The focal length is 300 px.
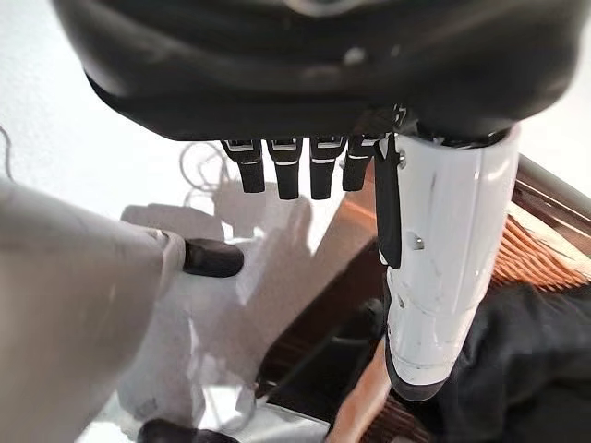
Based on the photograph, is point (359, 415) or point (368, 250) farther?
point (368, 250)

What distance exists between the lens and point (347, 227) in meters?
0.608

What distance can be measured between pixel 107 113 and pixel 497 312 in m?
0.587

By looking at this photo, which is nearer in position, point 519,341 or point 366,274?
point 519,341

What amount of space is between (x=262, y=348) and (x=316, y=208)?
0.907ft

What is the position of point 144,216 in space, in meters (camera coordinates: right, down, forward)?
(-0.262, -0.002, 0.494)

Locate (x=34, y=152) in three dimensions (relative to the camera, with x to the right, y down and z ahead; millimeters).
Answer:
(-413, -100, 458)

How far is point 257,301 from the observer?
0.537 metres

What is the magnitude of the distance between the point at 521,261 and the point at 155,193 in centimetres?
50.6

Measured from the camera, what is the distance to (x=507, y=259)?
264 mm

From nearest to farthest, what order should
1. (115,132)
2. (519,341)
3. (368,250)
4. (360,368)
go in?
(519,341) → (360,368) → (368,250) → (115,132)

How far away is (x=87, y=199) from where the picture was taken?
471 millimetres

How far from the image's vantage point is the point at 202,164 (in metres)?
0.530

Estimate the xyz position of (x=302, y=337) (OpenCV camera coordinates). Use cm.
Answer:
(-0.1, 18.4, 45.9)

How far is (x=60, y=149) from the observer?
46.7 cm

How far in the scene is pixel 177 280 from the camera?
1.653 feet

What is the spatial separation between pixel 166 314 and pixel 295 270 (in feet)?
0.751

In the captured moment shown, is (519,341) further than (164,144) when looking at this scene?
No

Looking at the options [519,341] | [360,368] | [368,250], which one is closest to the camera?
[519,341]

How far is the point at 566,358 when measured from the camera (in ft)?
0.598

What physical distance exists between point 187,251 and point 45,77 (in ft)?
1.185

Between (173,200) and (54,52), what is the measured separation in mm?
304

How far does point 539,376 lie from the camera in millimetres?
178
